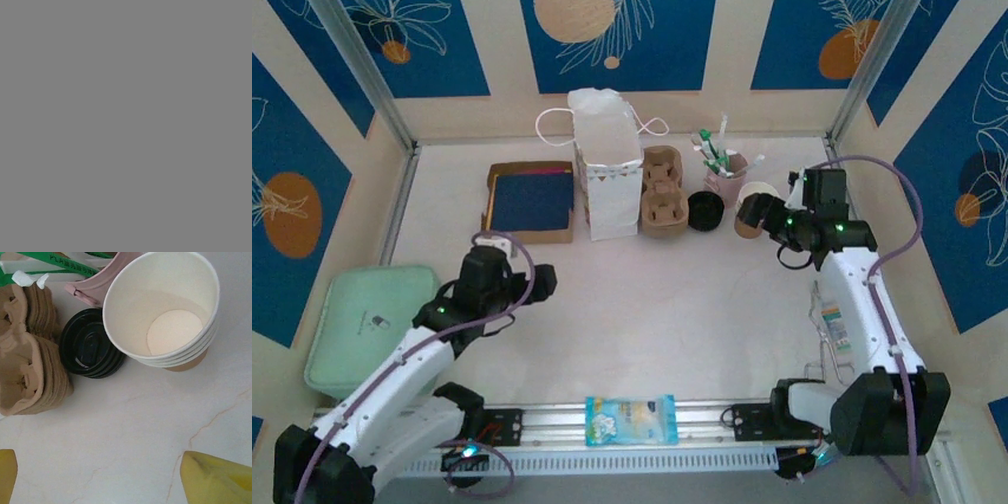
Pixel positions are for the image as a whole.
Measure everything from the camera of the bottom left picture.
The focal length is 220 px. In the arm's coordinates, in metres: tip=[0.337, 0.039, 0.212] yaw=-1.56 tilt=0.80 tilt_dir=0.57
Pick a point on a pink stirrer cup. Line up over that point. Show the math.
Pink stirrer cup: at (103, 277)
Where the gripper would land: (175, 437)
Gap right in the picture ≈ -0.044 m
Gap up in the picture ≈ 0.165 m
Picture right, in the arm's axes = (cos(yaw), sin(yaw)) = (cos(-1.56), sin(-1.56)) = (0.011, -1.000)
Picture up, in the arm's axes = (-sin(yaw), cos(yaw)) = (1.000, 0.011)
Move = gap right × picture right + gap up × picture up = -0.044 × (0.011, -1.000) + 0.165 × (1.000, 0.011) = (0.165, 0.046) m
Target = tip + move = (0.337, 0.039) + (0.165, 0.046) = (0.502, 0.085) m
Distance to move = √(0.165² + 0.046²) = 0.171 m
Lined up before moving (within 0.02 m)? 0.171 ≥ 0.02, so no
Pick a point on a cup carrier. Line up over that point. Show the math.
Cup carrier: at (21, 367)
Where the gripper would land: (175, 437)
Gap right in the picture ≈ -0.211 m
Gap up in the picture ≈ 0.100 m
Picture right, in the arm's axes = (cos(yaw), sin(yaw)) = (cos(-1.56), sin(-1.56)) = (0.011, -1.000)
Picture up, in the arm's axes = (-sin(yaw), cos(yaw)) = (1.000, 0.011)
Move = gap right × picture right + gap up × picture up = -0.211 × (0.011, -1.000) + 0.100 × (1.000, 0.011) = (0.098, 0.212) m
Target = tip + move = (0.337, 0.039) + (0.098, 0.212) = (0.435, 0.251) m
Distance to move = √(0.098² + 0.212²) = 0.234 m
Lined up before moving (within 0.02 m)? 0.234 ≥ 0.02, so no
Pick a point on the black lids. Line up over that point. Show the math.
Black lids: at (89, 345)
Where the gripper would land: (175, 437)
Gap right in the picture ≈ -0.106 m
Gap up in the picture ≈ 0.126 m
Picture right, in the arm's axes = (cos(yaw), sin(yaw)) = (cos(-1.56), sin(-1.56)) = (0.011, -1.000)
Picture up, in the arm's axes = (-sin(yaw), cos(yaw)) = (1.000, 0.011)
Move = gap right × picture right + gap up × picture up = -0.106 × (0.011, -1.000) + 0.126 × (1.000, 0.011) = (0.125, 0.107) m
Target = tip + move = (0.337, 0.039) + (0.125, 0.107) = (0.462, 0.146) m
Distance to move = √(0.125² + 0.107²) = 0.165 m
Lined up before moving (within 0.02 m)? 0.165 ≥ 0.02, so no
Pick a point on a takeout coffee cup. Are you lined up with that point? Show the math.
Takeout coffee cup: at (163, 313)
Where the gripper would land: (175, 437)
Gap right in the picture ≈ 0.004 m
Gap up in the picture ≈ 0.139 m
Picture right, in the arm's axes = (cos(yaw), sin(yaw)) = (cos(-1.56), sin(-1.56)) = (0.011, -1.000)
Picture up, in the arm's axes = (-sin(yaw), cos(yaw)) = (1.000, 0.011)
Move = gap right × picture right + gap up × picture up = 0.004 × (0.011, -1.000) + 0.139 × (1.000, 0.011) = (0.139, -0.002) m
Target = tip + move = (0.337, 0.039) + (0.139, -0.002) = (0.476, 0.037) m
Distance to move = √(0.139² + (-0.002)²) = 0.139 m
Lined up (within 0.02 m)? 0.139 ≥ 0.02, so no
